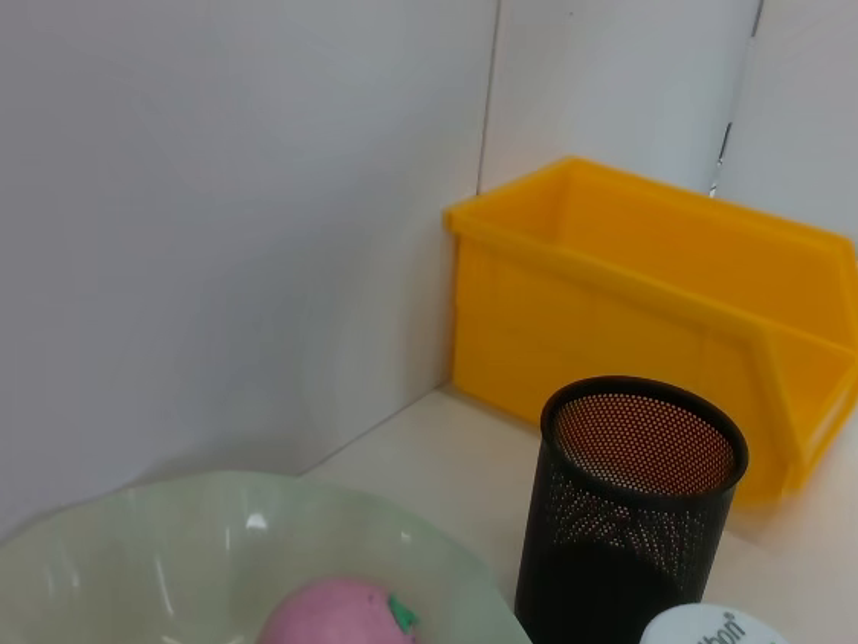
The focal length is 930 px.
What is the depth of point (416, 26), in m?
0.433
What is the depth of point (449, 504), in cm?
48.3
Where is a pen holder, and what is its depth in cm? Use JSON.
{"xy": [641, 519], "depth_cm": 34.3}
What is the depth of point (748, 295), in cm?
56.4
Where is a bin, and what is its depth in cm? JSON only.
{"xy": [658, 305], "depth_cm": 45.5}
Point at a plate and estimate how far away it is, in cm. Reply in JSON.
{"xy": [124, 563], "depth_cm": 36.8}
